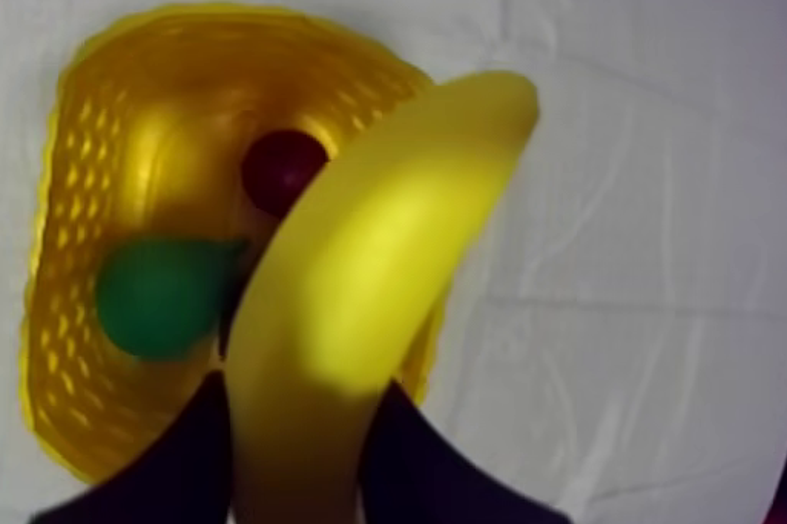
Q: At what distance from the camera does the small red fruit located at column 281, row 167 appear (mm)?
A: Approximately 292 millimeters
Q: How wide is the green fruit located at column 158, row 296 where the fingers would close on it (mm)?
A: Approximately 63 millimeters
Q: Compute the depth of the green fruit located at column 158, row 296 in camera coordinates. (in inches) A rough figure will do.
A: Approximately 11 inches
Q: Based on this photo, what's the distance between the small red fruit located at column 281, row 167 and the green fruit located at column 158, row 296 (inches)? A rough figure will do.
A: Approximately 3 inches
